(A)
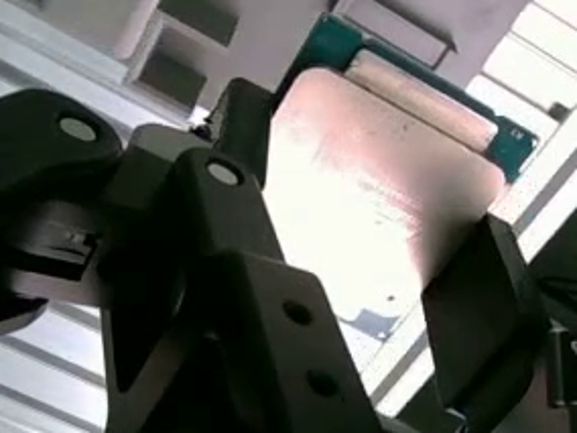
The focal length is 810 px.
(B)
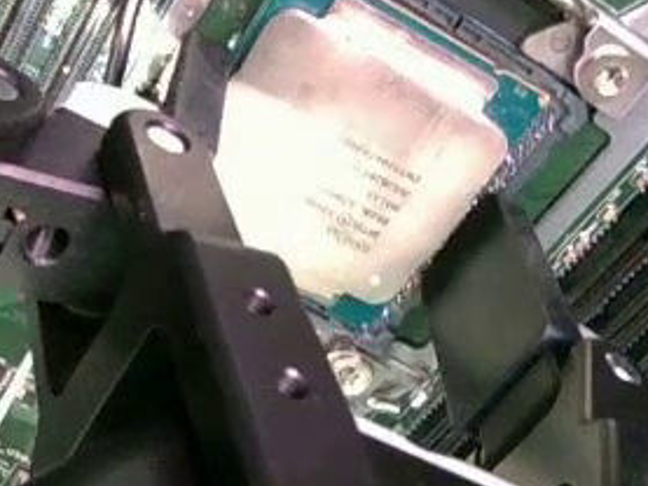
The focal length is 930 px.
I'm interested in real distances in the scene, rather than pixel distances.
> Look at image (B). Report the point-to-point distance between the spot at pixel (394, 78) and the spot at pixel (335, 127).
1.2 centimetres.
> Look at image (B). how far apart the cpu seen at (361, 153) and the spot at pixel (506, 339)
3.7 centimetres.
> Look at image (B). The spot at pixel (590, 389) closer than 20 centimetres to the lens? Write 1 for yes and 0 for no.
1
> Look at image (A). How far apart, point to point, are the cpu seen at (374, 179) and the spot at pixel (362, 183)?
0.2 centimetres.
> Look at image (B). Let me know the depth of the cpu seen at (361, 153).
14.6 centimetres.
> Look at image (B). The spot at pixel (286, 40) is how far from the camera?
13.5 centimetres.
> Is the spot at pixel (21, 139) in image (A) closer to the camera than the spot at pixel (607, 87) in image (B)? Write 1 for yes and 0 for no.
1
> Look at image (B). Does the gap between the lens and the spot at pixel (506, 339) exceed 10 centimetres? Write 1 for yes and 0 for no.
1
